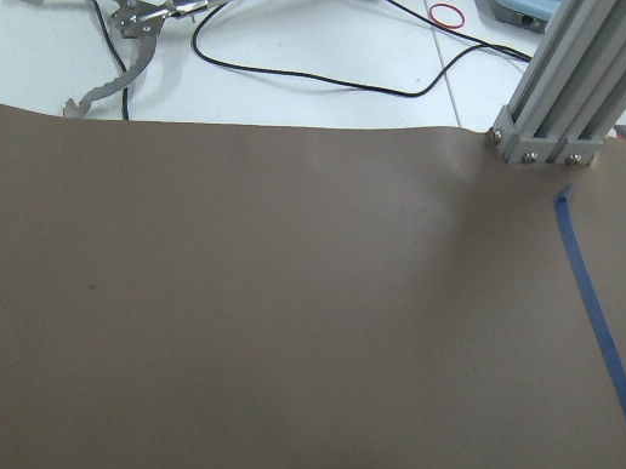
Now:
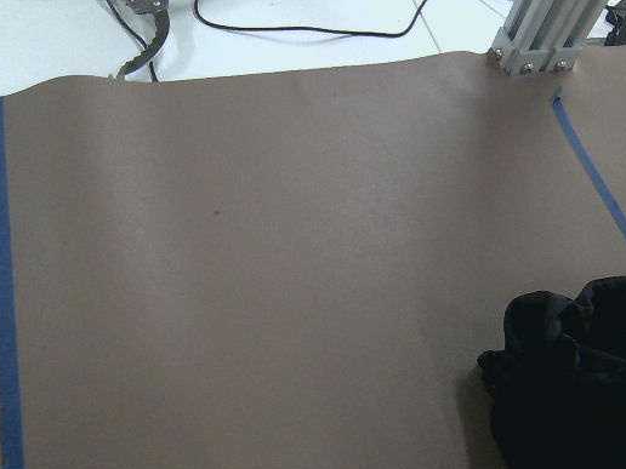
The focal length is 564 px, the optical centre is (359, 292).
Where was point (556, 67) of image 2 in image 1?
[568, 160]
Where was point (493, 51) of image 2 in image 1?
[493, 132]
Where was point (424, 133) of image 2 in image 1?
[384, 220]
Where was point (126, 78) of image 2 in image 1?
[93, 104]
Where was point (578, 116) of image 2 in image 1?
[585, 224]
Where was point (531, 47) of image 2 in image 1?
[537, 134]
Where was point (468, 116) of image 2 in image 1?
[446, 206]
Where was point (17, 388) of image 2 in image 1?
out of view
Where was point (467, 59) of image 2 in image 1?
[460, 137]
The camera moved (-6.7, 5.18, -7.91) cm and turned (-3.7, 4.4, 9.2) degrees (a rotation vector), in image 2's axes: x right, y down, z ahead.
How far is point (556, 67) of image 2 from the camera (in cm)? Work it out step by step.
Same point in image 1: (568, 160)
Lens distortion: small
With the camera's turn undone = (568, 160) rotated by (3.7, -4.4, -9.2) degrees = (497, 96)
Shift in x = 497 − 556 = -59 px
Pixels from centre = 497 − 359 = 138 px
Depth = (focal length × move right − pixels from centre × move ahead) ÷ shift = (564 × (-6.7) − 138 × (-7.91)) ÷ (-59) = (-3778.8 − (-1091.58)) ÷ (-59) = -2687.22 ÷ (-59) = 45.5 cm
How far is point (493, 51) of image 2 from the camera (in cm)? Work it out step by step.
Same point in image 1: (493, 132)
Lens distortion: small
With the camera's turn undone = (493, 132) rotated by (3.7, -4.4, -9.2) degrees = (420, 78)
Shift in x = 420 − 493 = -73 px
Pixels from centre = 420 − 359 = 61 px
Depth = (focal length × move right − pixels from centre × move ahead) ÷ shift = (564 × (-6.7) − 61 × (-7.91)) ÷ (-73) = (-3778.8 − (-482.51)) ÷ (-73) = -3296.29 ÷ (-73) = 45.2 cm
